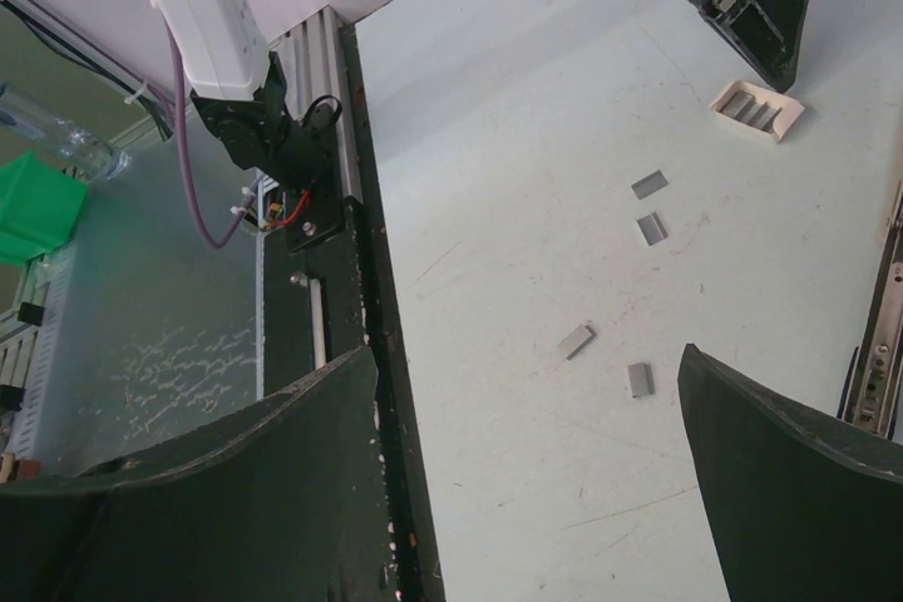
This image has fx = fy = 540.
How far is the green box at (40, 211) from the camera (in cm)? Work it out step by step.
Real span: about 13.0 cm
Opposite edges: (40, 162), (40, 253)
Span in the image = 253 - 162 = 91 px
Depth = focal length * real span / span in the image = 540 * 13.0 / 91 = 77.1 cm
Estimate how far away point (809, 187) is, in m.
0.384
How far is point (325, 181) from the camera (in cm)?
58.6
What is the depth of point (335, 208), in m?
0.561
